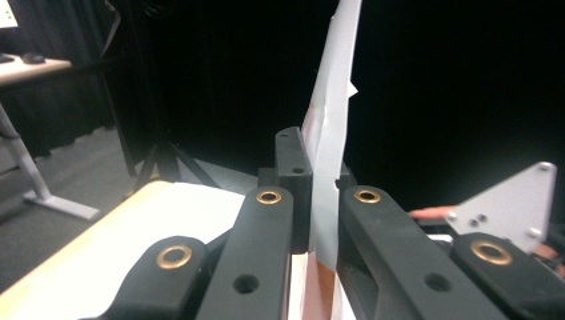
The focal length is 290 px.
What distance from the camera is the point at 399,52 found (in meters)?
0.87

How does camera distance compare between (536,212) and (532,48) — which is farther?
(532,48)

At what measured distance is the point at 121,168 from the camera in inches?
72.96

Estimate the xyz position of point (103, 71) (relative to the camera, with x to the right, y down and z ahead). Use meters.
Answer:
(-0.740, -0.367, 1.184)

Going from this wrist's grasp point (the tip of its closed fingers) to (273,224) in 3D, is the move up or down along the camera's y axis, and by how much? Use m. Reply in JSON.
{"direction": "down", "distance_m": 0.019}

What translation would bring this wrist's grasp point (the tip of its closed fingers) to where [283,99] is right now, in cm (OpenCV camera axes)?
(-0.3, -25.8, 113.9)

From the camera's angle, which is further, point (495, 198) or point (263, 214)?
point (495, 198)

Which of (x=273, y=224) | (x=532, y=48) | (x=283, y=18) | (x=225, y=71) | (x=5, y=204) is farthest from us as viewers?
(x=5, y=204)

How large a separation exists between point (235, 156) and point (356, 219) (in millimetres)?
1465

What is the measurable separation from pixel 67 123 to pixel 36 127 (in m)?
0.19

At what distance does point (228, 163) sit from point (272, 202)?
1.50 metres

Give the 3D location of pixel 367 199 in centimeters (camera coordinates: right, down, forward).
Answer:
(2.3, 1.1, 7.9)

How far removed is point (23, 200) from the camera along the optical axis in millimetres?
1561

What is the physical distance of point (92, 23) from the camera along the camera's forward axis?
2.05 metres

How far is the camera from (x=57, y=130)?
202.9 cm

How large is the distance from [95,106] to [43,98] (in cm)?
34.0

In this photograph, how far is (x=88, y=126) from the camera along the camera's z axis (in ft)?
7.25

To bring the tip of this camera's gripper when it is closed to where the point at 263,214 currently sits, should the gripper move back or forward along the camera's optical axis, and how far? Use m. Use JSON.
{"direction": "back", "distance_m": 0.038}

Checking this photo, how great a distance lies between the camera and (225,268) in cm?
5.3

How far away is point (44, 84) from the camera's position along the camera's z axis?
100.2 cm

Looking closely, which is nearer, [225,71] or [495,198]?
[495,198]

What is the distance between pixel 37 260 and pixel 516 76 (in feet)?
5.99

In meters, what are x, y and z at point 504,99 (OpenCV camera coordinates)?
(0.621, -0.171, 0.803)

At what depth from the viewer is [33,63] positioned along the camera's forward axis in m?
1.13

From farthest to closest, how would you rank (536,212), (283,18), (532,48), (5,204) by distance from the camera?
1. (5,204)
2. (283,18)
3. (532,48)
4. (536,212)

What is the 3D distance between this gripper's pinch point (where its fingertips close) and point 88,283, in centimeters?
38.2

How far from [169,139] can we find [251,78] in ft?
1.83
